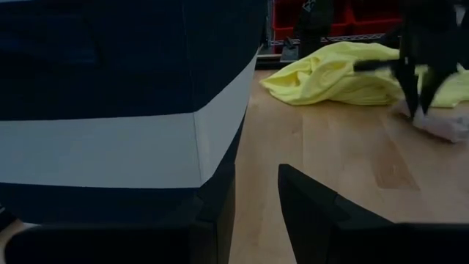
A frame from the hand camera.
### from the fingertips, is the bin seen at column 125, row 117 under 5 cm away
nope

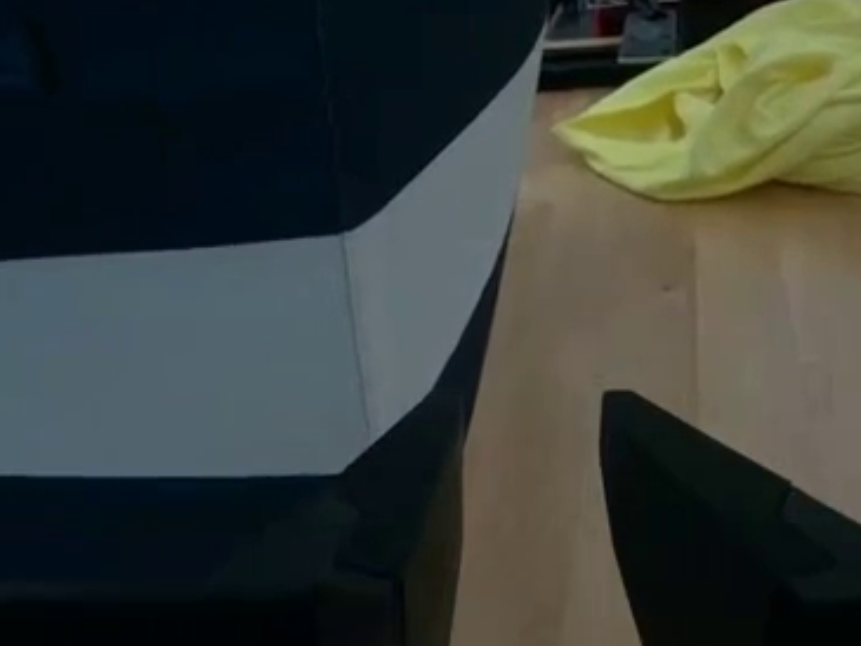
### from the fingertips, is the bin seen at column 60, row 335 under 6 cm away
nope

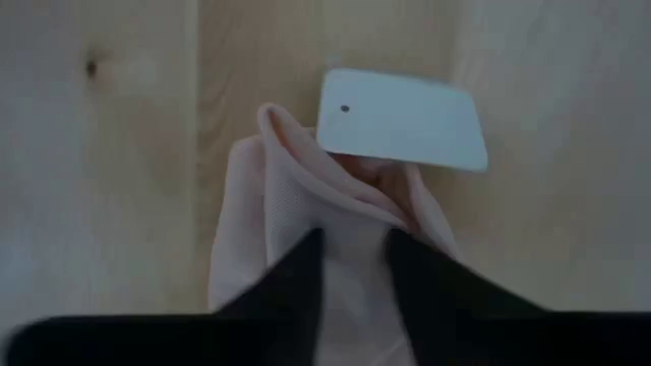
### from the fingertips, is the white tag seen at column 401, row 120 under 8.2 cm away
yep

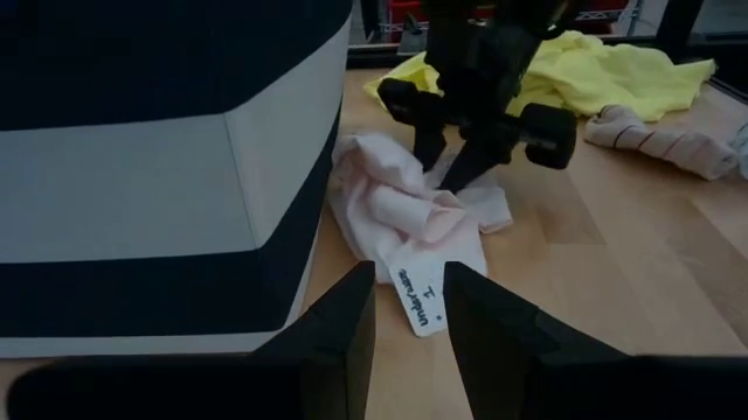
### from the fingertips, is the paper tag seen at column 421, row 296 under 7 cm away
nope

